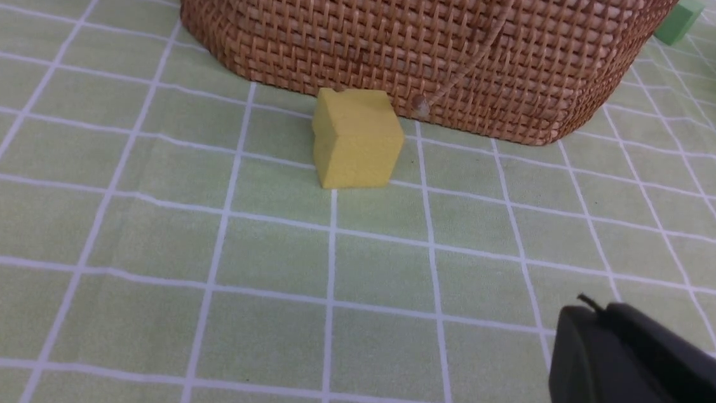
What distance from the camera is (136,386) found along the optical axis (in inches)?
7.55

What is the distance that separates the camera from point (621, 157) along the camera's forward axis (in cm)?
38.6

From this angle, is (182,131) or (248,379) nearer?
(248,379)

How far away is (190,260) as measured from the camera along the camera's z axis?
0.232 meters

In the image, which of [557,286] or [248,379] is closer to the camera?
[248,379]

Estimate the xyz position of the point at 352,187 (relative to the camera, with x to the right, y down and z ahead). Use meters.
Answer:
(-0.003, -0.007, 0.287)

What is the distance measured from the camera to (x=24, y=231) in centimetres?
22.1

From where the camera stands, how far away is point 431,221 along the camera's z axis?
28.8 cm

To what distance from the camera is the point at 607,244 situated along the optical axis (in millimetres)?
315

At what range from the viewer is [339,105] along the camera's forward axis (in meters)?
0.269

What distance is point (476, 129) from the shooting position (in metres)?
0.340

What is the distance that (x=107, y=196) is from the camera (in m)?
0.242

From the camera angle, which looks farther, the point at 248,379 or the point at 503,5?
the point at 503,5

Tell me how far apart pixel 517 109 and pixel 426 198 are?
0.257 feet

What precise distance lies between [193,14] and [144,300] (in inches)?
7.26

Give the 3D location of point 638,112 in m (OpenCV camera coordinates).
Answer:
(0.215, -0.068, 0.436)

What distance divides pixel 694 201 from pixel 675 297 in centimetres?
10.3

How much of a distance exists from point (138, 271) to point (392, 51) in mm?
164

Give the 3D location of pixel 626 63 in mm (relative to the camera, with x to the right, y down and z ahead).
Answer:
(156, -81, 332)

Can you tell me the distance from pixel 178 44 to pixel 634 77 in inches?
14.37

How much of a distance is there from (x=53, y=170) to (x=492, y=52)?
8.39 inches
